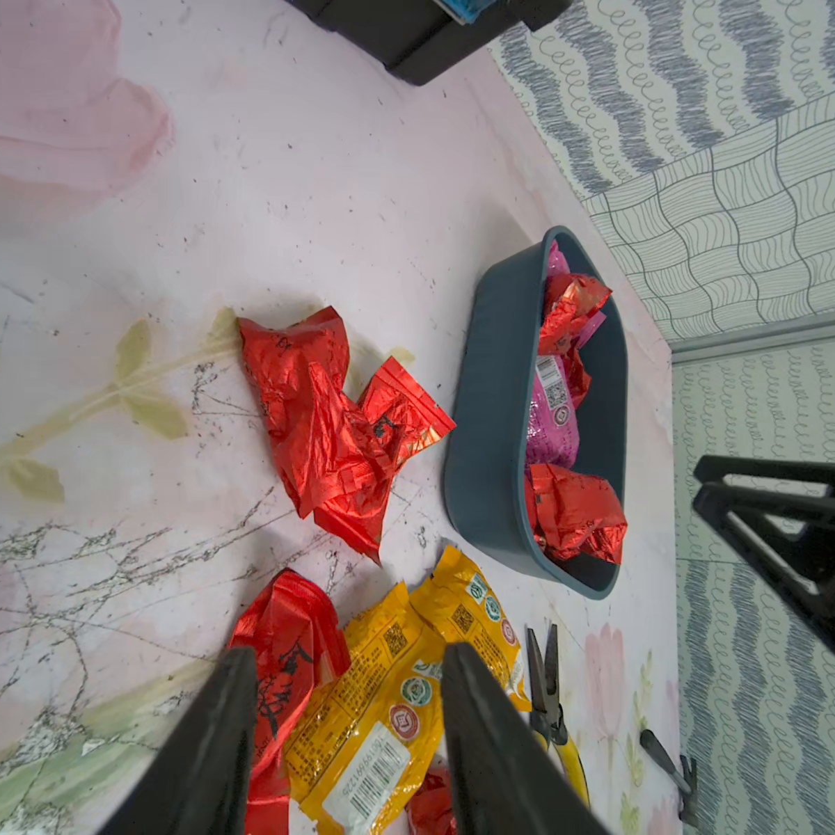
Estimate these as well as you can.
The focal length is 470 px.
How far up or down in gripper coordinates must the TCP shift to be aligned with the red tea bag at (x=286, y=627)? You'd move 0.085 m down.
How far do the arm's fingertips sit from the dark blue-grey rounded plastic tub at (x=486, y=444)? I'd put it at 0.224 m.
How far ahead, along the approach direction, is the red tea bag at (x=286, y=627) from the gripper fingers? Around 0.079 m forward.
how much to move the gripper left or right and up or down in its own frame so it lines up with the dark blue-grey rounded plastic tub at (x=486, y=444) Shift 0.087 m right and 0.068 m down.
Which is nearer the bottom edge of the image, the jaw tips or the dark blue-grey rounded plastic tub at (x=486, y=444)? The jaw tips are nearer the bottom of the image than the dark blue-grey rounded plastic tub at (x=486, y=444).
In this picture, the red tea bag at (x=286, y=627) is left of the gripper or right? Left!
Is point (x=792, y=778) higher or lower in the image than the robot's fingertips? In the image, point (x=792, y=778) appears lower than the robot's fingertips.
